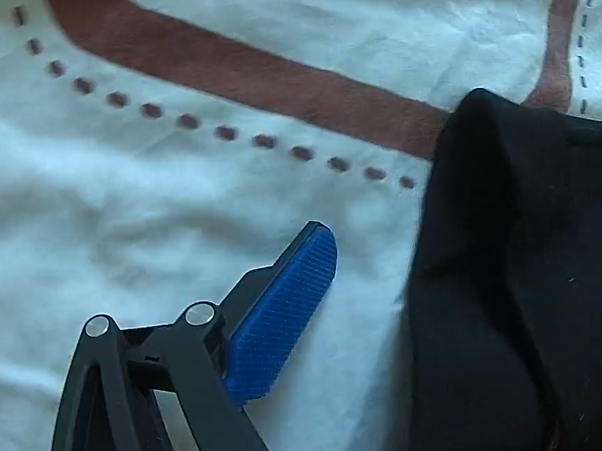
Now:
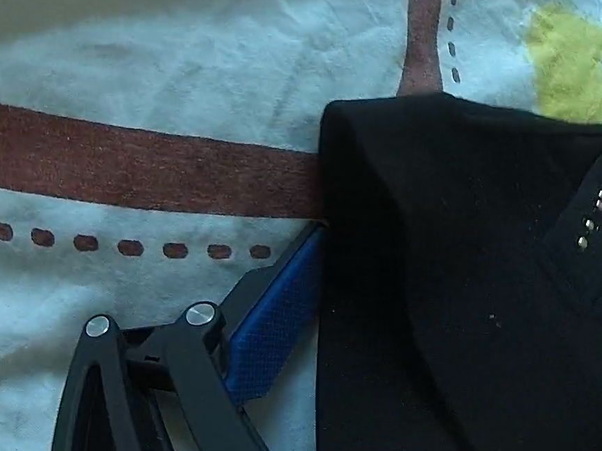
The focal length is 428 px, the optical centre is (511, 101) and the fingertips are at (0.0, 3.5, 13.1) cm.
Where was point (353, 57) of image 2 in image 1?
[504, 51]
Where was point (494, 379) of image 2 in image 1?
[574, 329]
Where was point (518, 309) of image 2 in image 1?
[601, 283]
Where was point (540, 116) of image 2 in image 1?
out of view
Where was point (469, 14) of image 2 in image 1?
[596, 36]
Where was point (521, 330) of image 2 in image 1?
out of view
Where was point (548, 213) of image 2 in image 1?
out of view
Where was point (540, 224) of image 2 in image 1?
out of view
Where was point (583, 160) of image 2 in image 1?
out of view
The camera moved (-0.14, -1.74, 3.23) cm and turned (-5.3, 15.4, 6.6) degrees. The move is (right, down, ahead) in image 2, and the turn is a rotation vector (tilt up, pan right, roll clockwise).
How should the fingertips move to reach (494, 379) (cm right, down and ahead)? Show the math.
Same point in image 1: (574, 329)
Lens distortion: too large to triangulate
Depth by eye ≈ 11.3 cm
Right of the camera ≈ -0.5 cm
Down from the camera ≈ 8.7 cm
Offset = (right, down, depth) - fingertips = (-0.5, 8.7, 11.3) - (0.0, 3.5, 13.1) = (-0.5, 5.2, -1.8) cm
Between the fingers? no
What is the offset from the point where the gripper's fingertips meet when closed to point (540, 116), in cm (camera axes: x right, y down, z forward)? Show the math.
Same point in image 1: out of view, so can't triangulate
Depth by eye ≈ 19.1 cm
Right of the camera = (x - centre x) · depth / focal length = (540 - 511) · 19.1 / 428 = 1.3 cm
Down from the camera = (y - centre y) · depth / focal length = (116 - 101) · 19.1 / 428 = 0.7 cm
Offset = (right, down, depth) - fingertips = (1.3, 0.7, 19.1) - (0.0, 3.5, 13.1) = (1.3, -2.8, 6.0) cm
Between the fingers? no
